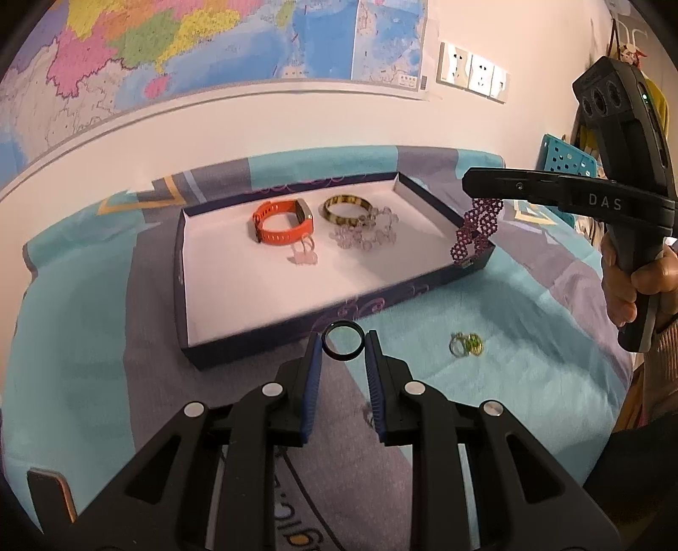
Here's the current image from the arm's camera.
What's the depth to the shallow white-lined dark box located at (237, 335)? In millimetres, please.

approximately 148 millimetres

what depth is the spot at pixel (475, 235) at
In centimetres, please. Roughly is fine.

approximately 17 centimetres

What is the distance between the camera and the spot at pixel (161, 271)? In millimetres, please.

approximately 217 millimetres

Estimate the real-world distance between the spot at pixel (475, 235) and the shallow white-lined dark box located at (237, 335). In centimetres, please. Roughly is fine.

approximately 17 centimetres

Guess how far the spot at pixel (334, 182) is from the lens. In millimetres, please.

approximately 321 millimetres

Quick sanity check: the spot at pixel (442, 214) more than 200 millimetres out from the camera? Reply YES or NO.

YES

